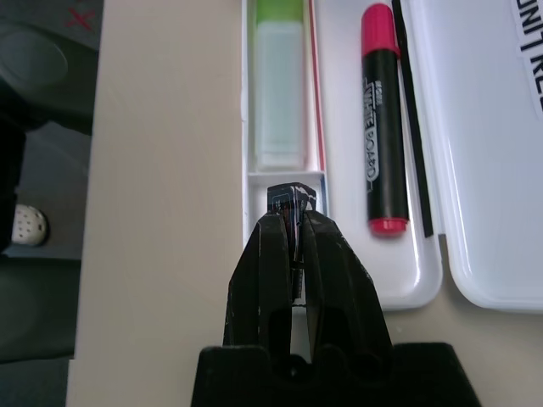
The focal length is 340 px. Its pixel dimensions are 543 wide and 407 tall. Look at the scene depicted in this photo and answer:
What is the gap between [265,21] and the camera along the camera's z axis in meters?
0.177

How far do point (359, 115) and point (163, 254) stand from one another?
0.391ft

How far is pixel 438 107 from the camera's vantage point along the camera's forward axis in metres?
0.156

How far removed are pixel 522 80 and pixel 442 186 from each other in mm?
49

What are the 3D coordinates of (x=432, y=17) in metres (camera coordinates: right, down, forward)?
(0.083, -0.093, 0.164)

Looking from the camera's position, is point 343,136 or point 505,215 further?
point 343,136

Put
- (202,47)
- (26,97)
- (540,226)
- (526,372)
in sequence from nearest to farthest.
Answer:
(540,226) < (526,372) < (202,47) < (26,97)

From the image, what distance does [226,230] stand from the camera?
0.161 m

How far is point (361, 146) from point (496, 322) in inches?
3.95

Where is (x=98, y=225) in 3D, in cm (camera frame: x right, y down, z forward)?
(-8.2, 1.0, 16.3)

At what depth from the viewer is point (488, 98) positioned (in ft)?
0.449

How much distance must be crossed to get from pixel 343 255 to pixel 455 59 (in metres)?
0.120

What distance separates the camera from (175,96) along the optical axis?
179 millimetres

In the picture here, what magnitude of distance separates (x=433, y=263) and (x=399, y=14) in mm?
129

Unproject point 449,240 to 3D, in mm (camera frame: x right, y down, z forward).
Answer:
(79, 16, 142)

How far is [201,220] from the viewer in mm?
162

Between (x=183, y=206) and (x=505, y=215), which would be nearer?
(x=505, y=215)

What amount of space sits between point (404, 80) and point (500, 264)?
0.097 m

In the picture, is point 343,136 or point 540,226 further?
point 343,136

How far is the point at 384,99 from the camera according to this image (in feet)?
0.520

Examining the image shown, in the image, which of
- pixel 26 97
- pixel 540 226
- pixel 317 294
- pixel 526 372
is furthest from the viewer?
pixel 26 97

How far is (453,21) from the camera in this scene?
0.505 feet

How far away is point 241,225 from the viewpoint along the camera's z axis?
16.1 cm
